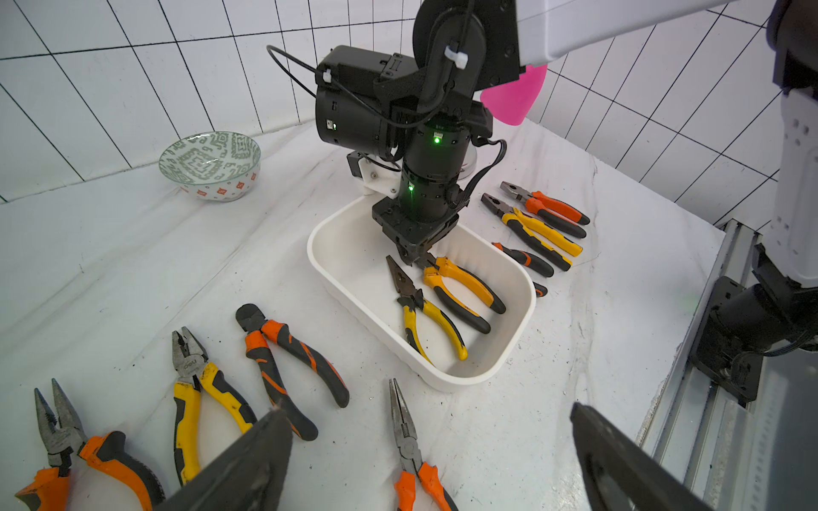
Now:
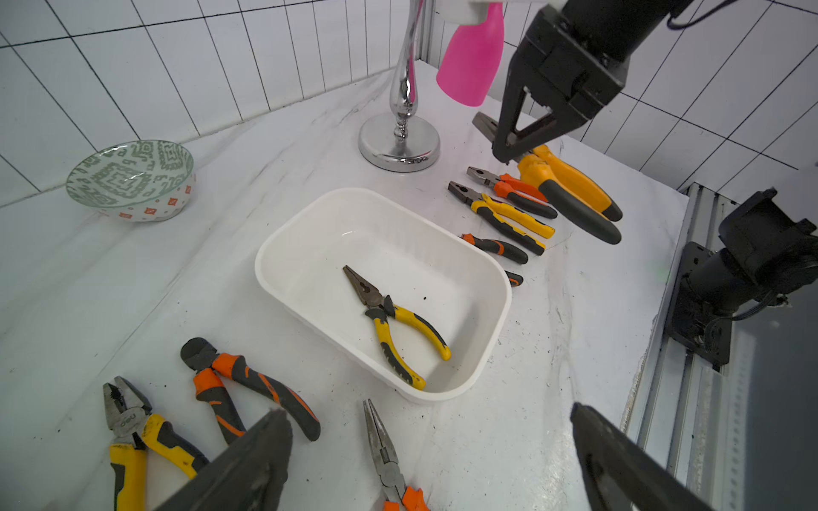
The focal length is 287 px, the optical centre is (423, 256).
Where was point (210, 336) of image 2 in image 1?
[261, 304]
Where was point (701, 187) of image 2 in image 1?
[739, 224]
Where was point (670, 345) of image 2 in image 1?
[693, 375]
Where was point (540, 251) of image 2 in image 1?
[566, 266]
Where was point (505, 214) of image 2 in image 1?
[534, 228]
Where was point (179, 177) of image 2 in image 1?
[245, 165]
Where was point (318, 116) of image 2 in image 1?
hidden
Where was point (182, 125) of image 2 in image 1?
[249, 122]
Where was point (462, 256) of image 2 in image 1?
[491, 261]
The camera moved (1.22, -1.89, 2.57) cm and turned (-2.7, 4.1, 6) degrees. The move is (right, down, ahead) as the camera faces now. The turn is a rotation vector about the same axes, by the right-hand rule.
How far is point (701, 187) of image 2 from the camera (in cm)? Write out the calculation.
Same point in image 1: (739, 224)
Lens distortion: small
Without the rotation = (739, 224) rotated by (2.7, -4.1, -6) degrees = (694, 183)
Shift in x = 694 - 701 = -7 px, too small to triangulate
Estimated depth: about 57.9 cm
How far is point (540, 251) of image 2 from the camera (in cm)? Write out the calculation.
Same point in image 1: (566, 266)
Lens distortion: small
Without the rotation = (566, 266) rotated by (2.7, -4.1, -6) degrees = (541, 239)
Shift in y = 239 - 251 = -12 px
Pixels from centre = 239 - 256 = -17 px
Depth = (focal length * move down - pixels from centre * move ahead) / shift = (287 * (-1.89) - (-17) * 2.57) / (-12) = (-542.43 - (-43.69)) / (-12) = -498.74 / (-12) = 41.6 cm
